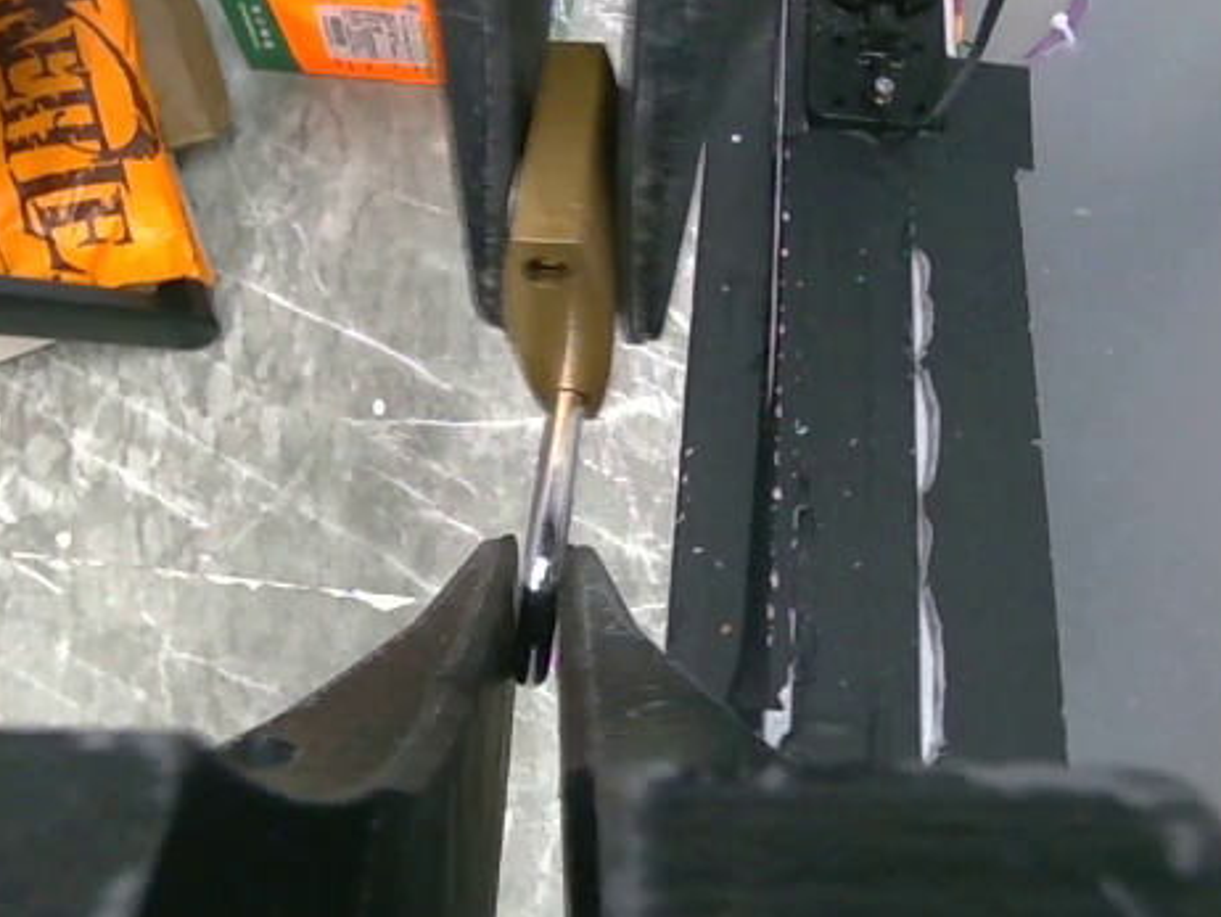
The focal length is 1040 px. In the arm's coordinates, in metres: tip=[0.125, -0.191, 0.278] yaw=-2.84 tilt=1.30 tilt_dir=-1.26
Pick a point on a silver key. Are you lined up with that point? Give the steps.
Silver key: pixel (556, 479)
Spot straight below the gripper: (539, 568)
Error right in the picture ~ 0.003 m
Error up in the picture ~ 0.006 m
Picture right, in the arm's axes = (cos(yaw), sin(yaw)) = (cos(-2.84), sin(-2.84)) = (-0.955, -0.297)
Picture up, in the arm's axes = (-sin(yaw), cos(yaw)) = (0.297, -0.955)
Move = error right * picture right + error up * picture up = 0.003 * (-0.955, -0.297) + 0.006 * (0.297, -0.955) = (-0.001, -0.007) m
Goal = tip + move = (0.125, -0.191) + (-0.001, -0.007) = (0.124, -0.198) m
Distance to move = sqrt((-0.001)**2 + (-0.007)**2) = 0.007 m
Lined up (within 0.02 m)? 0.007 < 0.02, so yes
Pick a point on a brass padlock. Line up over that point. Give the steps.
Brass padlock: pixel (566, 228)
Spot straight below the gripper: (539, 568)
Error right in the picture ~ 0.004 m
Error up in the picture ~ 0.024 m
Picture right, in the arm's axes = (cos(yaw), sin(yaw)) = (cos(-2.84), sin(-2.84)) = (-0.955, -0.297)
Picture up, in the arm's axes = (-sin(yaw), cos(yaw)) = (0.297, -0.955)
Move = error right * picture right + error up * picture up = 0.004 * (-0.955, -0.297) + 0.024 * (0.297, -0.955) = (0.003, -0.024) m
Goal = tip + move = (0.125, -0.191) + (0.003, -0.024) = (0.128, -0.215) m
Distance to move = sqrt(0.003**2 + (-0.024)**2) = 0.024 m
Already lined up (within 0.02 m)? 0.024 >= 0.02, so no
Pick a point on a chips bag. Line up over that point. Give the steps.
Chips bag: pixel (3, 175)
Spot straight below the gripper: (539, 568)
Error right in the picture ~ -0.236 m
Error up in the picture ~ 0.222 m
Picture right, in the arm's axes = (cos(yaw), sin(yaw)) = (cos(-2.84), sin(-2.84)) = (-0.955, -0.297)
Picture up, in the arm's axes = (-sin(yaw), cos(yaw)) = (0.297, -0.955)
Move = error right * picture right + error up * picture up = -0.236 * (-0.955, -0.297) + 0.222 * (0.297, -0.955) = (0.291, -0.142) m
Goal = tip + move = (0.125, -0.191) + (0.291, -0.142) = (0.416, -0.333) m
Distance to move = sqrt(0.291**2 + (-0.142)**2) = 0.324 m
Already lined up (within 0.02 m)? 0.324 >= 0.02, so no
